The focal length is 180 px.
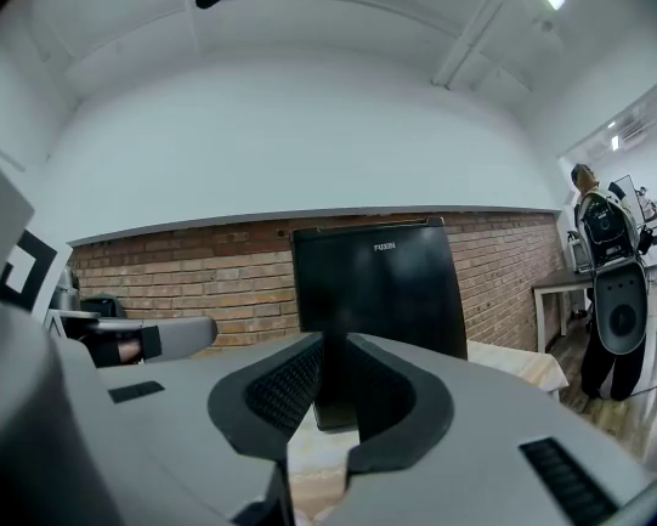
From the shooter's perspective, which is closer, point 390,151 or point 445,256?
point 445,256

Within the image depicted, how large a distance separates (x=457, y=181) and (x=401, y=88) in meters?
0.929

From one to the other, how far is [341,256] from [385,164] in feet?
2.501

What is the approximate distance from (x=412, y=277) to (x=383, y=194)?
0.579 metres

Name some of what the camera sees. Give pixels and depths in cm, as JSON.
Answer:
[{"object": "fridge", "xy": [375, 293], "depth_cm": 40.3}]

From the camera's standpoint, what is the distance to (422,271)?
0.424 metres

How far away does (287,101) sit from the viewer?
85.4 cm

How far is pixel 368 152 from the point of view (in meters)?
0.882

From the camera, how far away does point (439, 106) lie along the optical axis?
1.087m

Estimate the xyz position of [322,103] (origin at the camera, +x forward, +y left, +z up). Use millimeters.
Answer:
(889, 44, 969)

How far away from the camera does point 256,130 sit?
2.616ft

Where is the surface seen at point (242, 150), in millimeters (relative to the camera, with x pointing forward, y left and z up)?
(771, 436, 555)

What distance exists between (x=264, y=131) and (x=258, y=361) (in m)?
1.076

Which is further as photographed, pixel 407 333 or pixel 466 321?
pixel 466 321

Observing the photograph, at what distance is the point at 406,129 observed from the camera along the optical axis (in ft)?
3.162

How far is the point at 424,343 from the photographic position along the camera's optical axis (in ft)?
1.312

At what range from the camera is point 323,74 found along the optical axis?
0.940 metres

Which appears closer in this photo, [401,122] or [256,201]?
[256,201]
